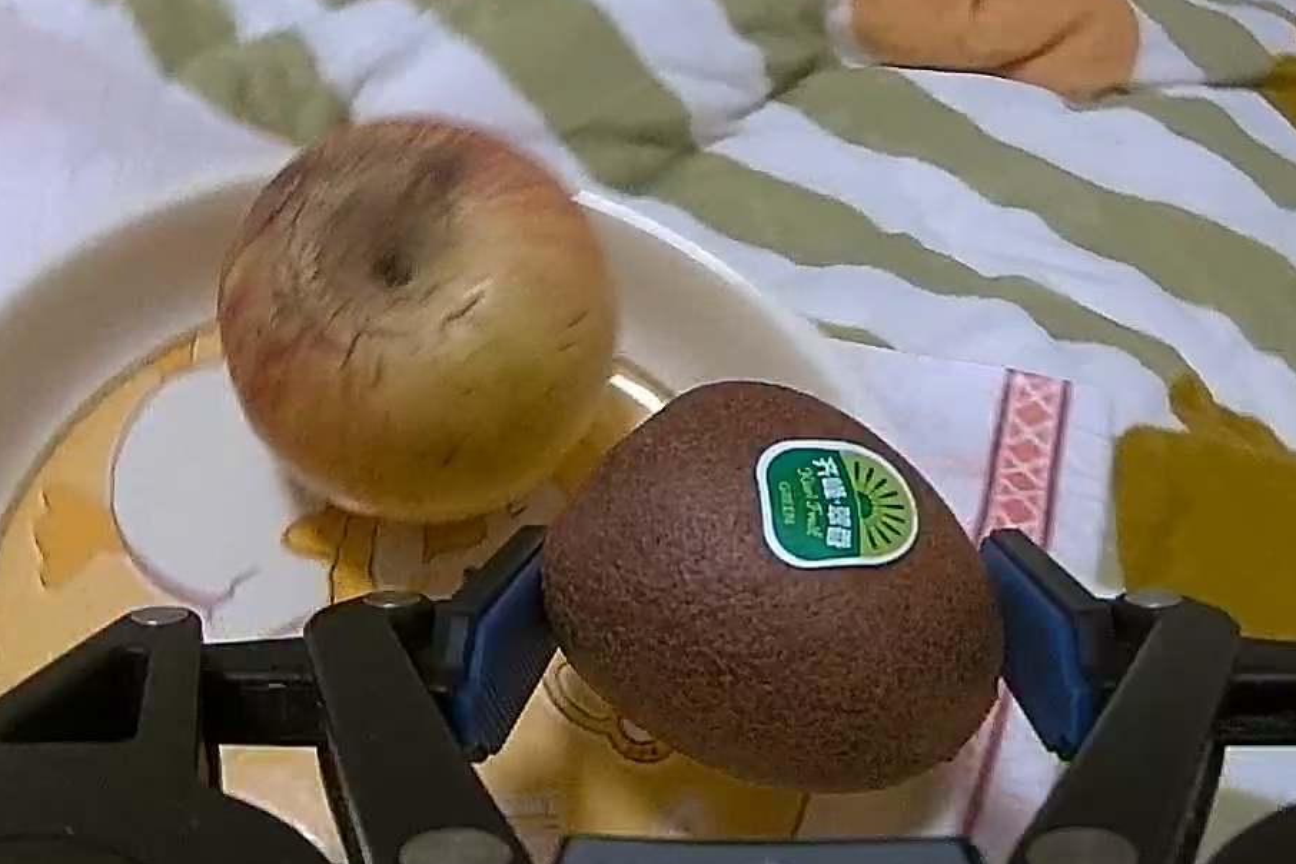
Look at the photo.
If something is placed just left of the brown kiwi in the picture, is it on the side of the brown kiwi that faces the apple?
yes
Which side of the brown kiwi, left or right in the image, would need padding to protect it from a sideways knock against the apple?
left
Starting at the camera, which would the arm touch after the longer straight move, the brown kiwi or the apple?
the apple
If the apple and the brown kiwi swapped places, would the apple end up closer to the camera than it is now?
yes
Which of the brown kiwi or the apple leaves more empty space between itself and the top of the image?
the brown kiwi
